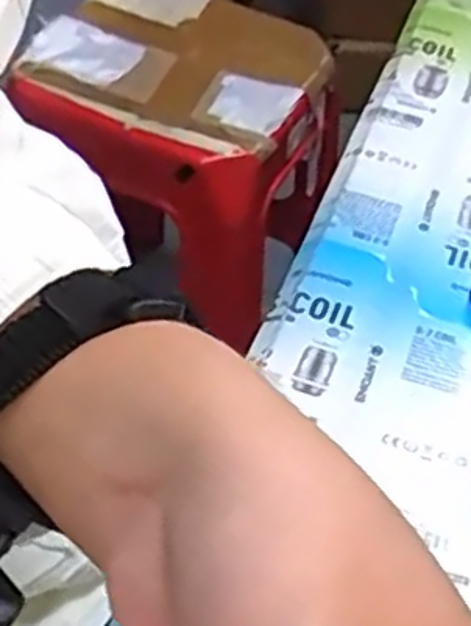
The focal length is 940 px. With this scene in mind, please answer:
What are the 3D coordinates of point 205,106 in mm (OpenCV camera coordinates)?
(-29, -205, 971)

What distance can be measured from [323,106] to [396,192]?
0.668 metres

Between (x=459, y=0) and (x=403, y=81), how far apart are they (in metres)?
0.086

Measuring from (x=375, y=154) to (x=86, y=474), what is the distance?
273 millimetres

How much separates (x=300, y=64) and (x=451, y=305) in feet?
2.318

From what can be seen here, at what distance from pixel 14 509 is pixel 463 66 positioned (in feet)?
1.164

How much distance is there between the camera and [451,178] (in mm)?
408

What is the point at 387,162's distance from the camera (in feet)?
1.357

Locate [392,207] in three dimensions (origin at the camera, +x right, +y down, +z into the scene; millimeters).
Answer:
(66, -44, 396)

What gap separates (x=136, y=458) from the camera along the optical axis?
0.170m

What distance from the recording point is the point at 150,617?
0.514 feet

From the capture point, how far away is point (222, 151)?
3.060ft

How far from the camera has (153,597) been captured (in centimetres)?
15.6

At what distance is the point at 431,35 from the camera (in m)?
0.490

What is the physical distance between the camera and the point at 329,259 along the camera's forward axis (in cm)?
37.0

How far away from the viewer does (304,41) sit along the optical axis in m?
1.035

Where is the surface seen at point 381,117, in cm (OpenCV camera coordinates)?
(6.7, -8.9, 43.7)
